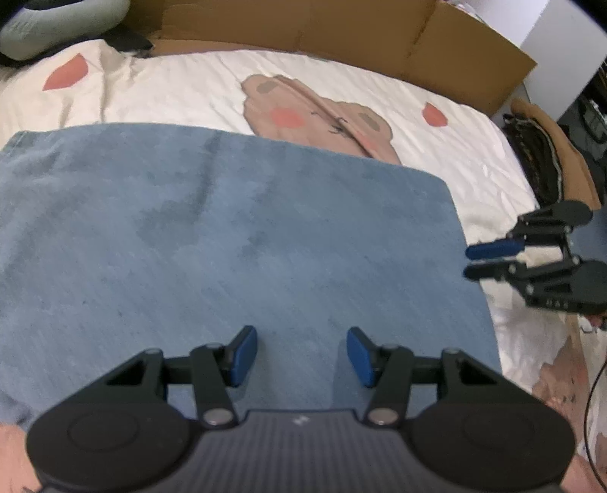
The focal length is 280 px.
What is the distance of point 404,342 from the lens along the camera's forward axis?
0.556 feet

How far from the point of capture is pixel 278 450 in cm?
5.0

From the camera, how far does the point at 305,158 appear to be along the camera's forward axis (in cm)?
21.4

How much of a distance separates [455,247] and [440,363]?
0.548ft

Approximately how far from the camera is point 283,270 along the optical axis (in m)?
0.17

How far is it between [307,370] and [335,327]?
31 mm

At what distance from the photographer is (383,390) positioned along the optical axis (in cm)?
7.2

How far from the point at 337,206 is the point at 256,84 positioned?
0.21 meters

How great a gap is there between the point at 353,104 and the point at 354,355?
31.9 centimetres

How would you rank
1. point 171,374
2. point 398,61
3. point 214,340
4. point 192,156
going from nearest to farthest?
point 171,374 < point 214,340 < point 192,156 < point 398,61

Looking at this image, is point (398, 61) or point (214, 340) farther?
point (398, 61)

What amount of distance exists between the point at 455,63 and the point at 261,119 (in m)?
0.42

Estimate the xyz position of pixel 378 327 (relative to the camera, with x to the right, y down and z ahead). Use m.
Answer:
(0.048, 0.038, 0.170)

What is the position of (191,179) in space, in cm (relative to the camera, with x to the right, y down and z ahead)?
(-7.6, -6.1, 17.9)

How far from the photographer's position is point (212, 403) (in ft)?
0.22

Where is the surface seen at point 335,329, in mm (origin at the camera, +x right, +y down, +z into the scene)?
(20, 37, 163)

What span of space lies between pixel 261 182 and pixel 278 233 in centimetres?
4.3

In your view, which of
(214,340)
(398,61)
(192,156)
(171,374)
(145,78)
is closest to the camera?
(171,374)

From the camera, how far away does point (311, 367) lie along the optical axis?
0.489 ft

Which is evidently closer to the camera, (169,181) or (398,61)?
(169,181)

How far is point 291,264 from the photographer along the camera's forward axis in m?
0.17

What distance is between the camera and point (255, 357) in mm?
145
